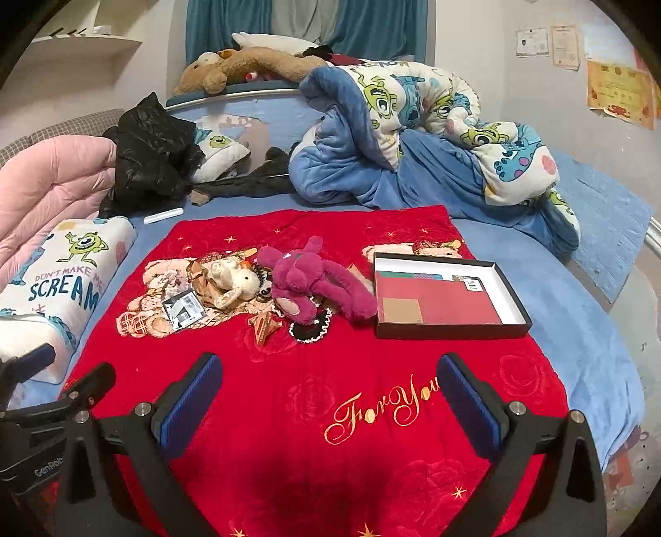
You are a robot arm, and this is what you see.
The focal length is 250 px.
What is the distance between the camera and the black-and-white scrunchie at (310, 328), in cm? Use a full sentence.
The black-and-white scrunchie at (310, 328) has a depth from the camera of 39.9 cm.
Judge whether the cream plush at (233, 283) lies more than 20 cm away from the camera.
yes
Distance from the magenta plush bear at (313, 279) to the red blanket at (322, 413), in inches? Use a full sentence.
The segment joining the red blanket at (322, 413) and the magenta plush bear at (313, 279) has a length of 8.4 in.
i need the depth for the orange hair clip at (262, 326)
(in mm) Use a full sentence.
The orange hair clip at (262, 326) has a depth from the camera of 387 mm.
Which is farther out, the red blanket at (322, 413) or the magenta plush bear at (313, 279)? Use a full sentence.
As for the red blanket at (322, 413) and the magenta plush bear at (313, 279), the farther away is the magenta plush bear.
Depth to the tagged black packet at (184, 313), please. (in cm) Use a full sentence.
The camera sees the tagged black packet at (184, 313) at a depth of 40.1 cm.
